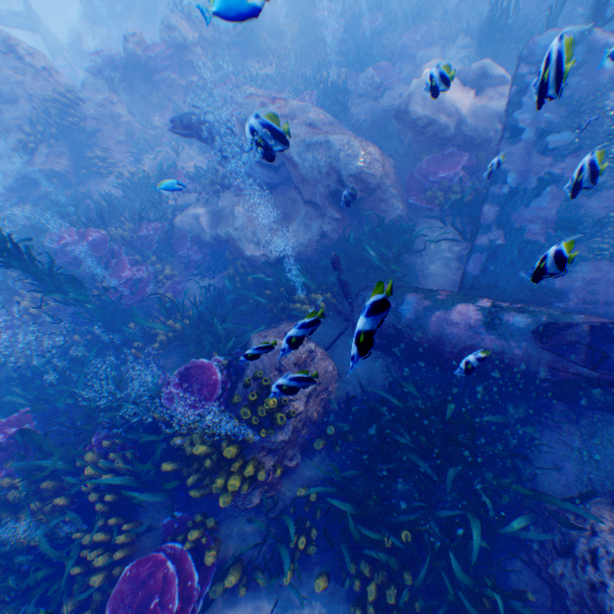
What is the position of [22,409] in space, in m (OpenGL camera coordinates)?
(-6.02, -2.16, -6.50)

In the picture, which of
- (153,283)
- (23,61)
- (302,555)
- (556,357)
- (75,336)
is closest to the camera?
(556,357)

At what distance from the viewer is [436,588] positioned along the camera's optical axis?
14.1 ft

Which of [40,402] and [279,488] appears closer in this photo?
[279,488]

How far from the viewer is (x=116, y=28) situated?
1917cm

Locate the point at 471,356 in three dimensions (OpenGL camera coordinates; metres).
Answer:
(1.86, -0.56, -3.47)

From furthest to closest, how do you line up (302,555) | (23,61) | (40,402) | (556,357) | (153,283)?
(23,61) > (153,283) > (40,402) > (302,555) > (556,357)

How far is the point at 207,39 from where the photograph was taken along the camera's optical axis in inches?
477

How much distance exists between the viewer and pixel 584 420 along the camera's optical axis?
484 centimetres

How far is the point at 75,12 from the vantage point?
121 feet

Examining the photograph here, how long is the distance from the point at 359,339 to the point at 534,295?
561 centimetres

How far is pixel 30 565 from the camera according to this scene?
15.1 feet

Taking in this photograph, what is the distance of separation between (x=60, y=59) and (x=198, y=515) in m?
24.8

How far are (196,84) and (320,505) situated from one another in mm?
15171

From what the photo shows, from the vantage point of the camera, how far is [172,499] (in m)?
5.06

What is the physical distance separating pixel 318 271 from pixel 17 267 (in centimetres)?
652

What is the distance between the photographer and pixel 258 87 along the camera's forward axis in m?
12.0

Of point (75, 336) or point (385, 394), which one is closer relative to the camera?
point (385, 394)

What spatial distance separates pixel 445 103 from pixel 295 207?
14.6ft

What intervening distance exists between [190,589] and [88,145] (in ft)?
45.3

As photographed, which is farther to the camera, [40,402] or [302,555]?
[40,402]

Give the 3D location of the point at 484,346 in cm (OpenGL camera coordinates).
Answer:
(276, -62, -479)

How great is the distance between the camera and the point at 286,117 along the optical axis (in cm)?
884
